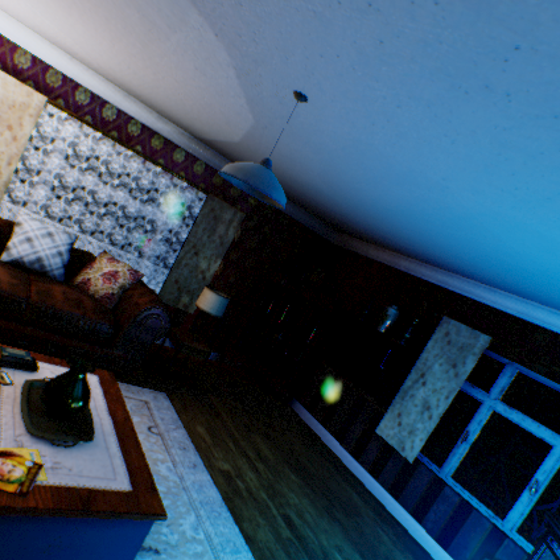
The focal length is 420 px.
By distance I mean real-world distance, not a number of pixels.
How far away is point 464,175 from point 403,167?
495mm

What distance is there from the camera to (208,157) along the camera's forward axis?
654 cm

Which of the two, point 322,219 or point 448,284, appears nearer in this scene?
point 448,284

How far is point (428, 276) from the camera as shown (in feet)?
21.0

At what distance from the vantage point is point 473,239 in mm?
3889

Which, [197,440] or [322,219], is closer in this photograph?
[197,440]

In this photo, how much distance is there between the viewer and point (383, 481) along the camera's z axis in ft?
18.6

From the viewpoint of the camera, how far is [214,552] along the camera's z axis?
307 centimetres

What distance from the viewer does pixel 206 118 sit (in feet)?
15.5

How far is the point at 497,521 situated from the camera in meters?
4.65

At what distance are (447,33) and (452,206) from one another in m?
1.92

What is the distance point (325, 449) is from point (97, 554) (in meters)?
4.73

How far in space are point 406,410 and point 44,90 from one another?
6.23 meters

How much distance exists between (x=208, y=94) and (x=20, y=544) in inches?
138

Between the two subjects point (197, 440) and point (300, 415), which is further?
point (300, 415)

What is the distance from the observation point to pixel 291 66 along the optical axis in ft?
8.04

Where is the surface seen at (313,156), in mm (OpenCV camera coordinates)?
(297, -1106, 3976)

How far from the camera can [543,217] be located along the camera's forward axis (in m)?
2.64

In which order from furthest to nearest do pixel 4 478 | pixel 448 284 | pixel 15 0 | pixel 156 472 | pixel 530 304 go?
pixel 448 284
pixel 530 304
pixel 15 0
pixel 156 472
pixel 4 478

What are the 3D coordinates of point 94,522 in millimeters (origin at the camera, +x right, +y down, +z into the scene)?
(-955, 1250, 2041)

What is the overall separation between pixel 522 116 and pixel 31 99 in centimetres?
543

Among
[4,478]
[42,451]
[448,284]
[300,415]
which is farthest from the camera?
[300,415]

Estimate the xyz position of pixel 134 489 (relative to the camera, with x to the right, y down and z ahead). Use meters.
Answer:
(-0.83, 1.19, 2.28)
